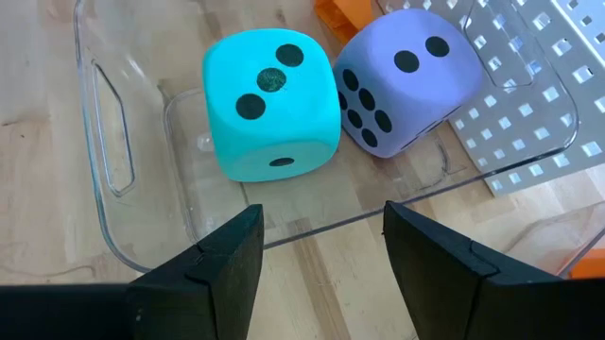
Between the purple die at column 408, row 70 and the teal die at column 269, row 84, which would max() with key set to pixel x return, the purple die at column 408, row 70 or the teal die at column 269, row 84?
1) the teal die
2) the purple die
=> 2
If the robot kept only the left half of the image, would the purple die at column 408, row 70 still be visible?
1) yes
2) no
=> 2
